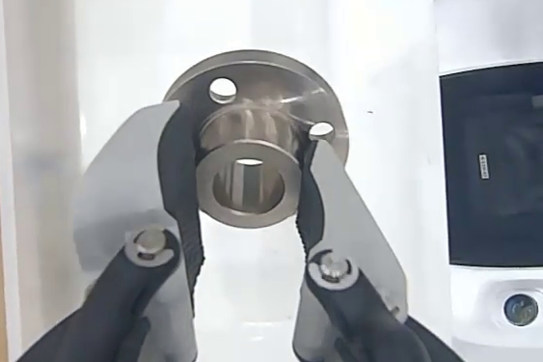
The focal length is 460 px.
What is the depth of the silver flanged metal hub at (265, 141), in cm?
12.6
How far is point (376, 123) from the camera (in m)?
0.347
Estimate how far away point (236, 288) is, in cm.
35.1
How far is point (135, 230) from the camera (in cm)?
8.6
